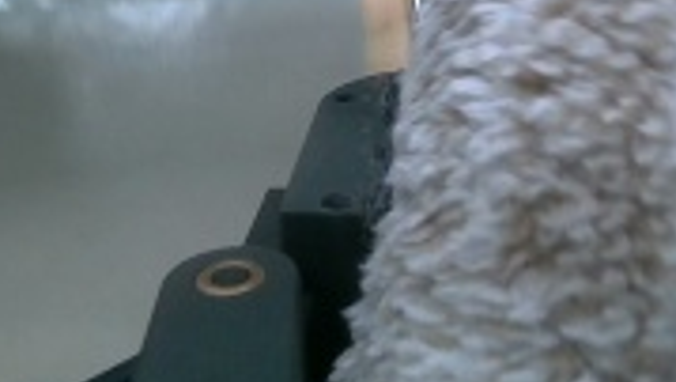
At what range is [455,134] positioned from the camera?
7.2cm

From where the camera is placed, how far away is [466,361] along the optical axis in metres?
0.07

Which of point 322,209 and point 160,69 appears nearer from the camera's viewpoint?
point 322,209

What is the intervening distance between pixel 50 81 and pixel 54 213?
0.275 ft

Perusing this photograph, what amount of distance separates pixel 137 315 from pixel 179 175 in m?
0.06

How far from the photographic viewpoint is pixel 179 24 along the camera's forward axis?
0.37 metres

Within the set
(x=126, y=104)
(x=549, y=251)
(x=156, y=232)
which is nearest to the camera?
(x=549, y=251)

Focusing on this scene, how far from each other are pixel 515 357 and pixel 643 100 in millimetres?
24

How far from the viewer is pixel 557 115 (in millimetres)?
68

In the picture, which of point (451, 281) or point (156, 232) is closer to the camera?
point (451, 281)

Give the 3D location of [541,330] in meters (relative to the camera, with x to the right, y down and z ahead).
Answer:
(0.016, 0.011, 0.063)

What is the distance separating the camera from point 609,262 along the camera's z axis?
0.209 feet

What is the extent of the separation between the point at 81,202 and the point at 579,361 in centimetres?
24.5

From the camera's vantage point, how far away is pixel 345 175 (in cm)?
8.8

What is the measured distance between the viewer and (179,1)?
385 mm

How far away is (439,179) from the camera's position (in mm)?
71

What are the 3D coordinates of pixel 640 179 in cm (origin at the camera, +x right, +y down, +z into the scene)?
(2.5, -0.1, 6.5)

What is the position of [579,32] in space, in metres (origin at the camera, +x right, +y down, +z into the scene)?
(0.022, -0.014, 0.070)

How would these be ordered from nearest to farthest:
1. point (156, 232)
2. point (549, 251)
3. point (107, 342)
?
point (549, 251) → point (107, 342) → point (156, 232)

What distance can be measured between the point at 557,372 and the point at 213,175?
0.762ft

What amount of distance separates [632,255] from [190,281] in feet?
0.13

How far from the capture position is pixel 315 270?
0.271 feet

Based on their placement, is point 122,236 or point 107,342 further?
point 122,236
